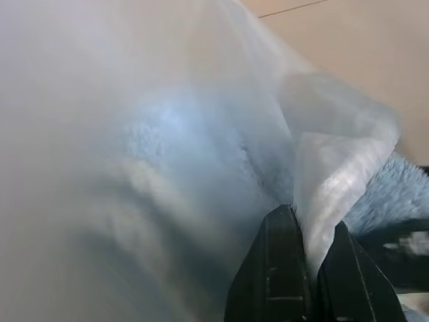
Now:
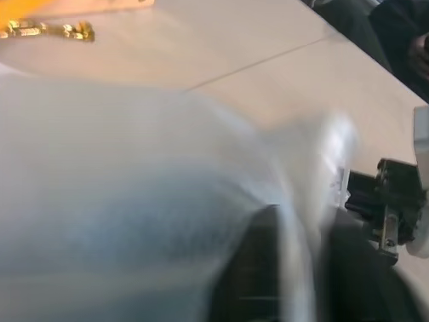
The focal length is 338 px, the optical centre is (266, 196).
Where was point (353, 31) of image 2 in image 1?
out of view
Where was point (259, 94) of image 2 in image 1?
[374, 21]
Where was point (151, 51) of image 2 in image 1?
out of view
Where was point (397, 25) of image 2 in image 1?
out of view
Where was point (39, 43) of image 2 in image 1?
out of view
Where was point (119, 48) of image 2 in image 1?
out of view
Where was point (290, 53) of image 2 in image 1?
out of view
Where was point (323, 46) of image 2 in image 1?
out of view
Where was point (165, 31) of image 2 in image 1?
out of view
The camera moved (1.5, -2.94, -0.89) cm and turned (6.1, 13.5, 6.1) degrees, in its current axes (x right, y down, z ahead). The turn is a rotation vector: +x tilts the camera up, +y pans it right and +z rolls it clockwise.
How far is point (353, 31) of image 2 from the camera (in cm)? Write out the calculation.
In image 1: out of view, so can't triangulate
Depth by eye: about 71.6 cm
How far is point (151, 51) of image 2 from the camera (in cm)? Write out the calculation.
In image 1: out of view, so can't triangulate
Depth by eye: about 31.9 cm
